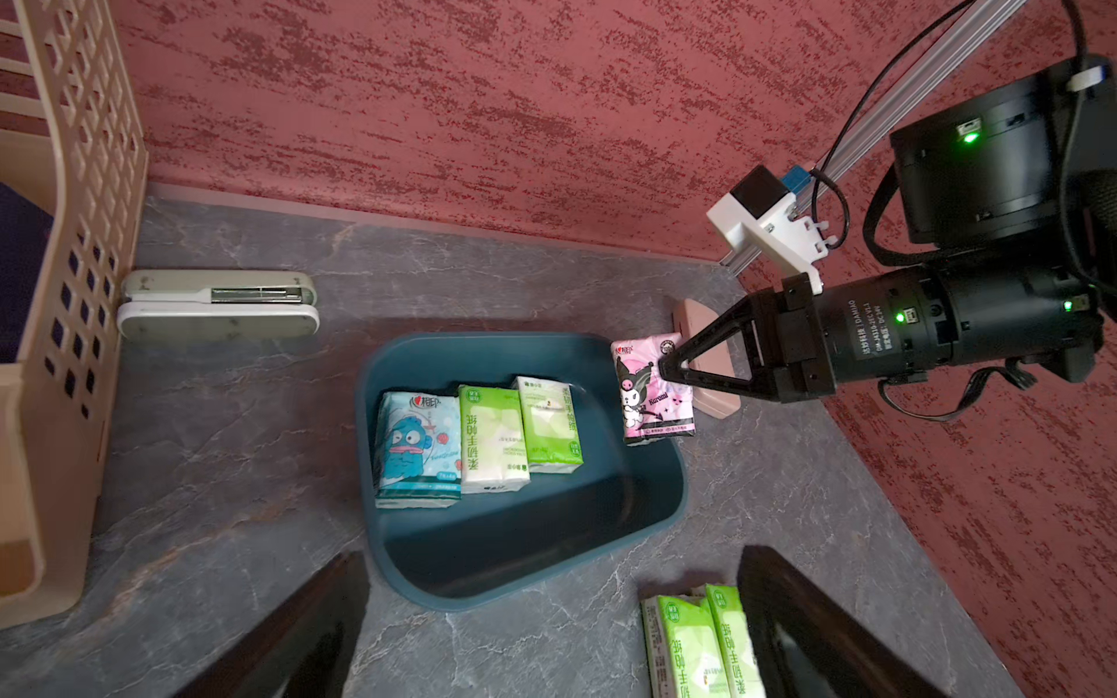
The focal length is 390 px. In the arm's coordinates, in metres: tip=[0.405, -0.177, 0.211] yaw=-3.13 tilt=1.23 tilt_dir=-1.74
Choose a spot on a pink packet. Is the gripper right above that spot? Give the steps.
Pink packet: pixel (653, 392)
Spot straight below the gripper: (397, 653)
Gap right in the picture: about 0.131 m
Gap up in the picture: about 0.145 m
Picture right, in the arm's axes = (cos(yaw), sin(yaw)) = (cos(-3.13), sin(-3.13)) = (-1.000, -0.012)
Picture up, in the arm's axes = (-sin(yaw), cos(yaw)) = (0.012, -1.000)
Move = gap right * picture right + gap up * picture up = 0.131 * (-1.000, -0.012) + 0.145 * (0.012, -1.000) = (-0.129, -0.147) m
Goal = tip + move = (0.405, -0.177) + (-0.129, -0.147) = (0.276, -0.324) m
Length of the move = sqrt((-0.129)^2 + (-0.147)^2) = 0.196 m
Lined up (within 0.02 m)? 0.196 >= 0.02, so no
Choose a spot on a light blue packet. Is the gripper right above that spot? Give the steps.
Light blue packet: pixel (416, 447)
Spot straight below the gripper: (397, 653)
Gap right in the picture: about -0.021 m (measured in the arm's xy plane; from this camera angle, the point appears right of the landing spot)
Gap up in the picture: about 0.100 m
Picture right, in the arm's axes = (cos(yaw), sin(yaw)) = (cos(-3.13), sin(-3.13)) = (-1.000, -0.012)
Picture up, in the arm's axes = (-sin(yaw), cos(yaw)) = (0.012, -1.000)
Move = gap right * picture right + gap up * picture up = -0.021 * (-1.000, -0.012) + 0.100 * (0.012, -1.000) = (0.022, -0.100) m
Goal = tip + move = (0.405, -0.177) + (0.022, -0.100) = (0.427, -0.277) m
Length of the move = sqrt(0.022^2 + (-0.100)^2) = 0.102 m
Lined up (within 0.02 m)? 0.102 >= 0.02, so no
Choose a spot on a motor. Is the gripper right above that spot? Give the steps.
Motor: pixel (871, 333)
Spot straight below the gripper: (397, 653)
Gap right in the picture: about 0.180 m
Gap up in the picture: about 0.123 m
Picture right, in the arm's axes = (cos(yaw), sin(yaw)) = (cos(-3.13), sin(-3.13)) = (-1.000, -0.012)
Picture up, in the arm's axes = (-sin(yaw), cos(yaw)) = (0.012, -1.000)
Move = gap right * picture right + gap up * picture up = 0.180 * (-1.000, -0.012) + 0.123 * (0.012, -1.000) = (-0.179, -0.125) m
Goal = tip + move = (0.405, -0.177) + (-0.179, -0.125) = (0.226, -0.302) m
Length of the move = sqrt((-0.179)^2 + (-0.125)^2) = 0.218 m
Lined up (within 0.02 m)? 0.218 >= 0.02, so no
